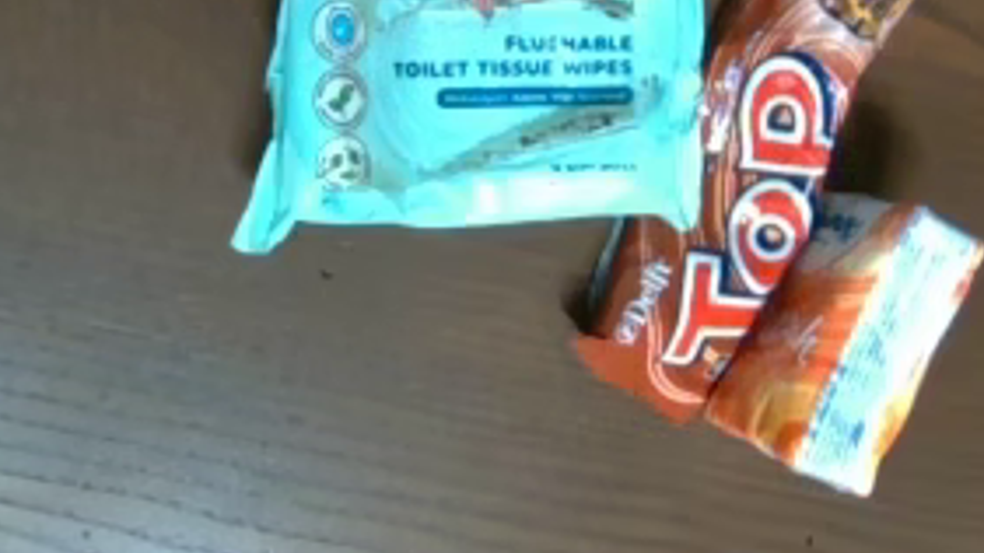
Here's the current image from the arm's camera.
The distance from the camera to the orange Top bar seen at (796,110) is 30 cm.
The distance from the camera to the small orange packet seen at (849,337) is 29 cm.
The distance from the camera to the teal wipes pack seen at (470,71) is 27 cm.
In the real world, the longest dimension of the small orange packet seen at (849,337) is about 7 cm.
The small orange packet seen at (849,337) measures 4 cm across.
